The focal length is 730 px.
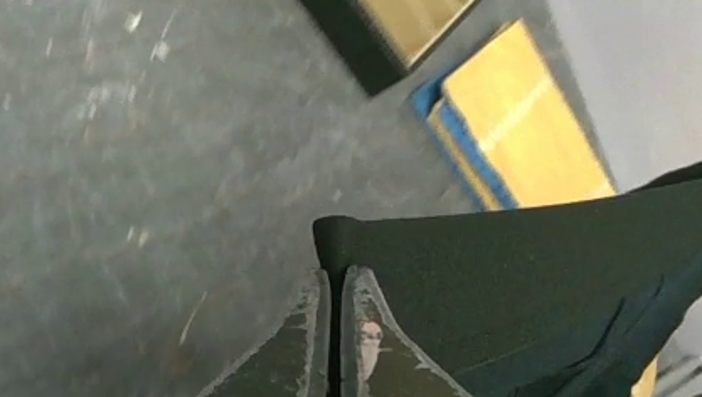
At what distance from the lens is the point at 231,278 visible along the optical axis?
17.49 inches

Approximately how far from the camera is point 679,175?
362 millimetres

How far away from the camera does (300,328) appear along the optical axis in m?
0.10

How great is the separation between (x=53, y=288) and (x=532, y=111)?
0.52m

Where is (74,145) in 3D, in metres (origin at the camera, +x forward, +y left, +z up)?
(0.401, 0.153, 0.030)

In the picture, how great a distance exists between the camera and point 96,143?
41.2 centimetres

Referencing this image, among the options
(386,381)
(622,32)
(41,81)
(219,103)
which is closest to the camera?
(386,381)

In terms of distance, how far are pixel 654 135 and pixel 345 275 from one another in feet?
2.67

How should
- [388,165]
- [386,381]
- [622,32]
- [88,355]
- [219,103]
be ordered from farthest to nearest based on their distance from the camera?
[622,32] → [388,165] → [219,103] → [88,355] → [386,381]

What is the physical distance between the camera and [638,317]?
1.037 ft

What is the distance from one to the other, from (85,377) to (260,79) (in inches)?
9.51

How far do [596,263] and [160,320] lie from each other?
0.24 metres

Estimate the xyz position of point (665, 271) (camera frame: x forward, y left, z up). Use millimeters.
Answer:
(329, -142, -33)

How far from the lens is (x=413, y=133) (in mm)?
619

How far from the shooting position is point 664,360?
797 mm

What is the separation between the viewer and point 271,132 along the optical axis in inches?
19.95

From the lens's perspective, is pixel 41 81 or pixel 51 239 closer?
pixel 51 239

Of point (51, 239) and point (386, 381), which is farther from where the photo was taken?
point (51, 239)

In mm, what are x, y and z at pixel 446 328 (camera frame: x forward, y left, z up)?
(201, -26, -36)

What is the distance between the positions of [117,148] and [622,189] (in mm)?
650

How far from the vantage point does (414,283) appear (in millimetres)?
189

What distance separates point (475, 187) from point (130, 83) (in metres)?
0.32
